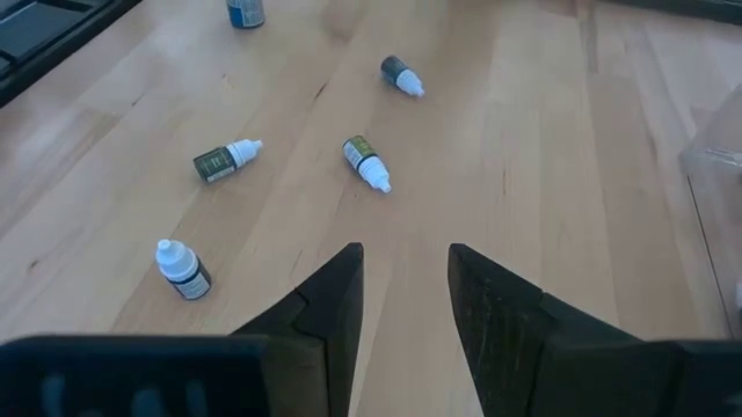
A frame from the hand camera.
Q: Turning the photo upside down by spinning it 180 degrees, on which side would the white-capped bottle at (183, 271) appear, left or right?
A: right
Q: Ranked by vertical place in the image, with rank 1 nearest the top edge, which of the white cap at (244, 148) or the white-capped bottle at (183, 271) has the higher-numbered rank?
A: the white-capped bottle
Q: Measuring distance in pixels from the image's bottom edge, which of the white cap at (244, 148) or the white-capped bottle at (183, 271) is farther?
A: the white cap
